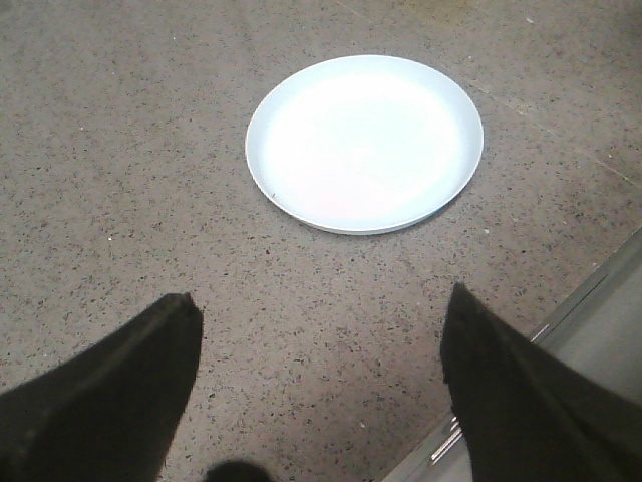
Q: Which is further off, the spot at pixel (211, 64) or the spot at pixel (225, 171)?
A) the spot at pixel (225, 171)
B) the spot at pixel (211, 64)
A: B
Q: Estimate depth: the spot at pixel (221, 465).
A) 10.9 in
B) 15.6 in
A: A
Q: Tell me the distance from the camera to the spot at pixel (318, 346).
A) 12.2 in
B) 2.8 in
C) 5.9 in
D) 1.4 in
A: A
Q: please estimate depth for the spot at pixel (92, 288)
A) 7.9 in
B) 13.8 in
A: B
